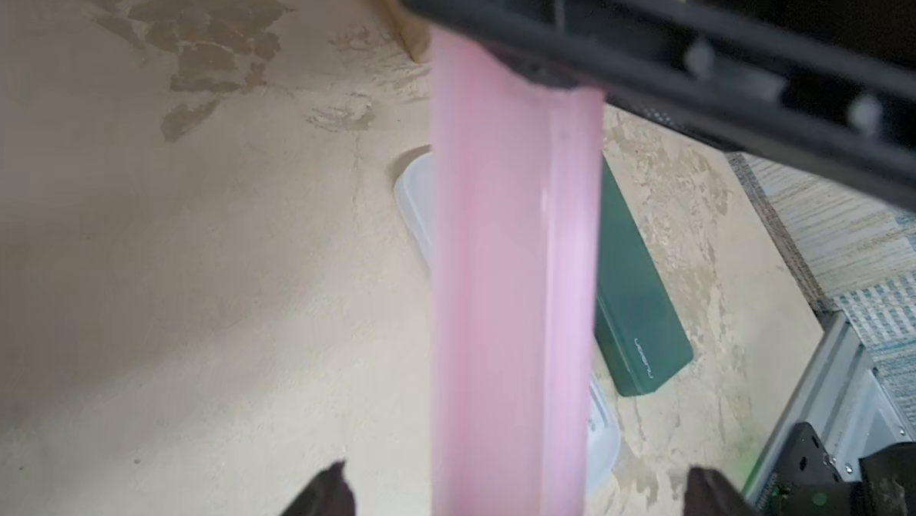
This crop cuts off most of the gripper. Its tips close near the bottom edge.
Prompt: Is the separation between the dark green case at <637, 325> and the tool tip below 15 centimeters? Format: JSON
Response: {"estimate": false}

